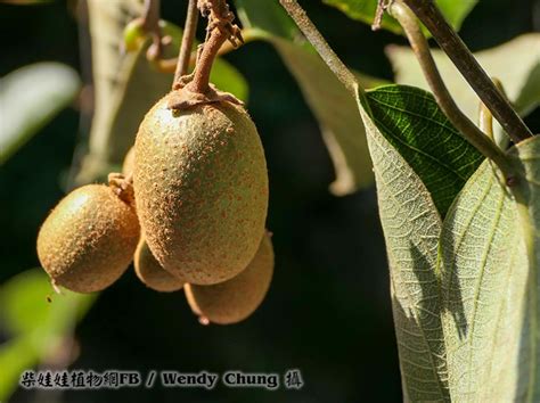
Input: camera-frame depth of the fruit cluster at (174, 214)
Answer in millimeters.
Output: 298
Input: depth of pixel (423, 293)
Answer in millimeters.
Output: 294
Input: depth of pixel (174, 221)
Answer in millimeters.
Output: 299
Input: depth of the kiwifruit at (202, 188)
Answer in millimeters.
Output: 296
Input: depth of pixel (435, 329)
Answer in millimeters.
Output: 297
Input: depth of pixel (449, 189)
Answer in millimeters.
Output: 302
